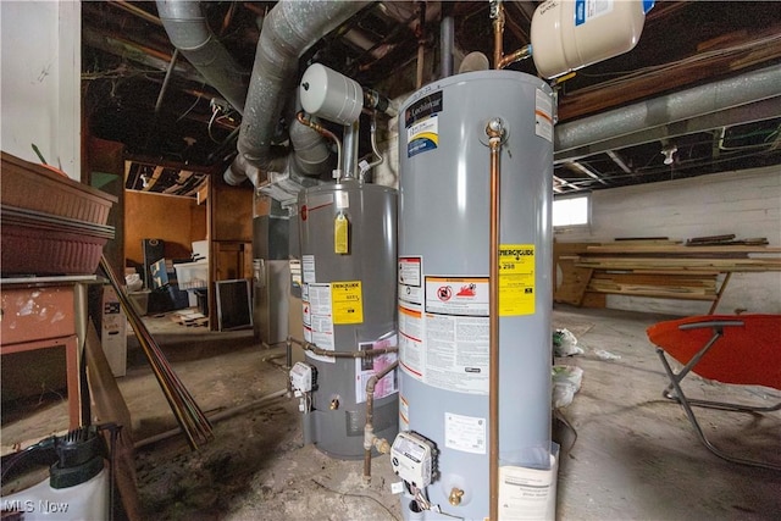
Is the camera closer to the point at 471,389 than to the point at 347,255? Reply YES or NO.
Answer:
YES
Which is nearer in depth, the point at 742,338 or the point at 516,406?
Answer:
point at 516,406
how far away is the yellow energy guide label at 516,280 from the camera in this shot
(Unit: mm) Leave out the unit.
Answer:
903
